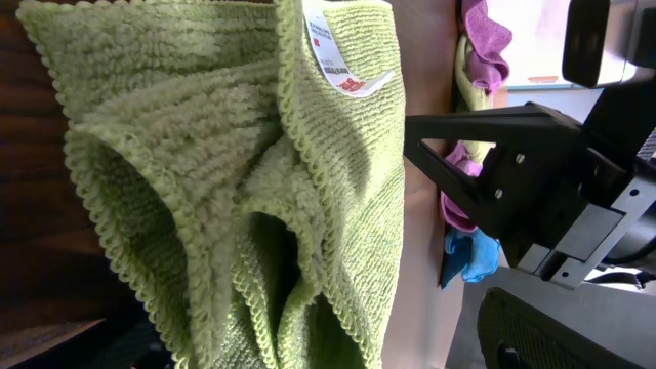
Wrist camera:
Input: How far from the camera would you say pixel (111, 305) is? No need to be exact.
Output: roughly 3 inches
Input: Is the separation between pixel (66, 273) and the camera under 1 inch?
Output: no
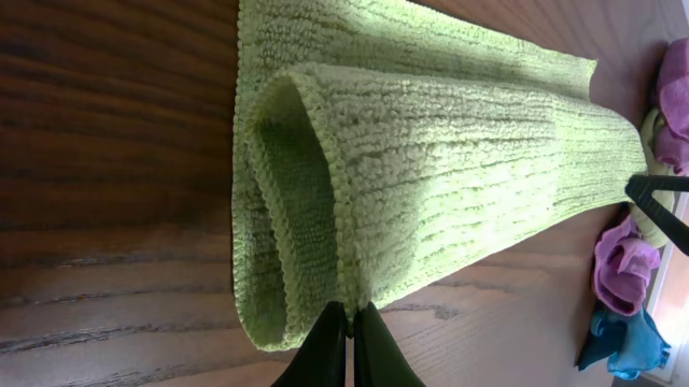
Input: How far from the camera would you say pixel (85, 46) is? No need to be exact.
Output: roughly 3 inches
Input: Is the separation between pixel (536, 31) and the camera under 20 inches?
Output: yes
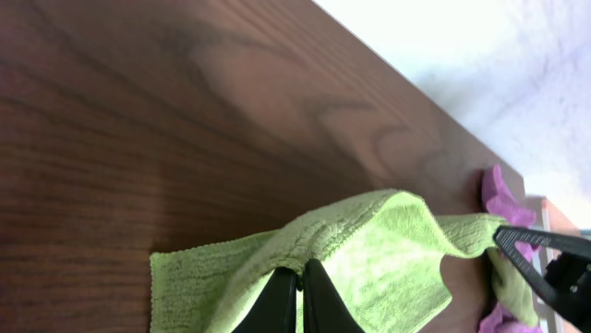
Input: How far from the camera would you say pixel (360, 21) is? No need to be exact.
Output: roughly 12 inches
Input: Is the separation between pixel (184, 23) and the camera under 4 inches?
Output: no
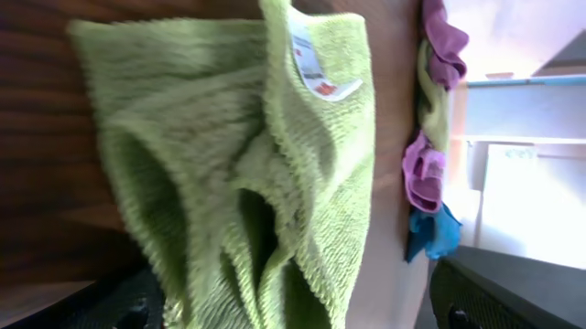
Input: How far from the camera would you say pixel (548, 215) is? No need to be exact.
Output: roughly 102 inches
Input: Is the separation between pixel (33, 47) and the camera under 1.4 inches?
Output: no
